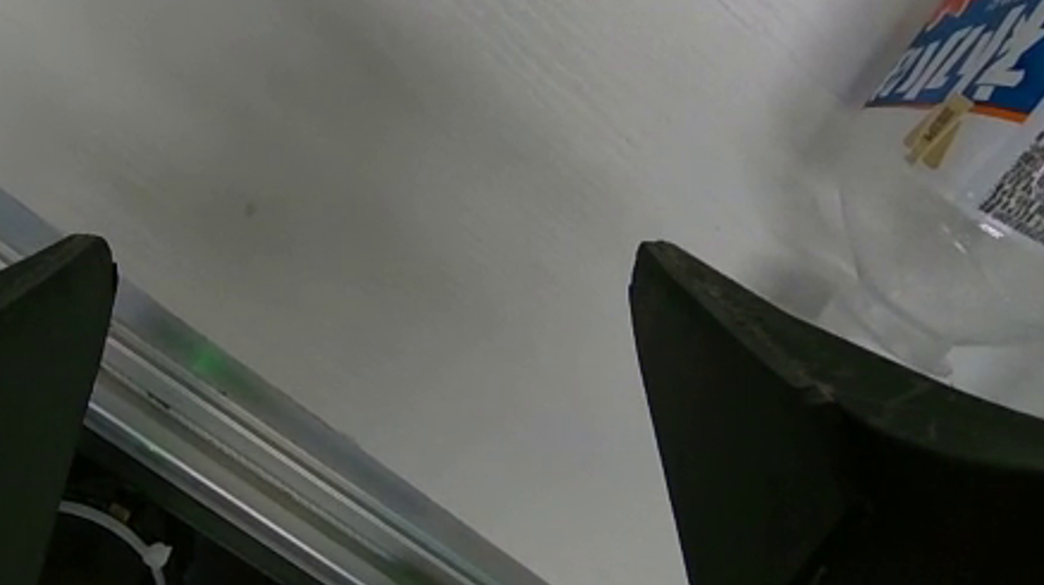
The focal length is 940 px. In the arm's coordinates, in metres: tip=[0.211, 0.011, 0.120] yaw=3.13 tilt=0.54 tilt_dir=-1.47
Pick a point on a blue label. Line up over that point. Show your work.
Blue label: at (1004, 37)
Where the gripper would land: (411, 72)
Gap right in the picture ≈ 0.127 m
Gap up in the picture ≈ 0.024 m
Picture right, in the arm's axes = (cos(yaw), sin(yaw)) = (cos(3.13), sin(3.13)) = (-1.000, 0.012)
Picture up, in the arm's axes = (-sin(yaw), cos(yaw)) = (-0.012, -1.000)
Move = gap right · picture right + gap up · picture up = 0.127 · (-1.000, 0.012) + 0.024 · (-0.012, -1.000) = (-0.127, -0.022) m
New position = tip + move = (0.211, 0.011) + (-0.127, -0.022) = (0.084, -0.011) m
Distance to move = √((-0.127)² + (-0.022)²) = 0.129 m
Lined up already (within 0.02 m)? 0.129 ≥ 0.02, so no
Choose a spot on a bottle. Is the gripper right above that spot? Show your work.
Bottle: at (1016, 156)
Where the gripper would land: (411, 72)
Gap right in the picture ≈ 0.126 m
Gap up in the picture ≈ 0.003 m
Picture right, in the arm's axes = (cos(yaw), sin(yaw)) = (cos(3.13), sin(3.13)) = (-1.000, 0.012)
Picture up, in the arm's axes = (-sin(yaw), cos(yaw)) = (-0.012, -1.000)
Move = gap right · picture right + gap up · picture up = 0.126 · (-1.000, 0.012) + 0.003 · (-0.012, -1.000) = (-0.126, -0.001) m
New position = tip + move = (0.211, 0.011) + (-0.126, -0.001) = (0.085, 0.010) m
Distance to move = √((-0.126)² + (-0.001)²) = 0.126 m
Lined up (within 0.02 m)? 0.126 ≥ 0.02, so no
